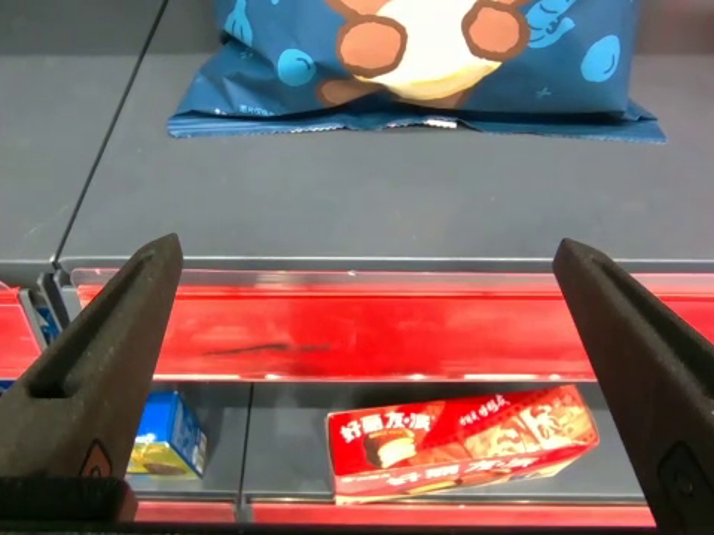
The Euclidean distance from the blue bag located at <414, 60> to point <537, 137> measures 72 millimeters.
The red box located at <460, 437> lies at a distance from point <567, 231> of about 301 millimeters.
Comparing how far the red box located at <460, 437> and the blue bag located at <414, 60> are from the camera, the farther is the red box.
Seen from the camera, point <406, 421> lies at a depth of 443 millimeters.
The direct distance between point <145, 70> and point <530, 410> works out to 412 millimeters.
Looking through the camera, point <537, 137> is about 216 millimeters away.
The depth of point <403, 431> is 438 millimeters.
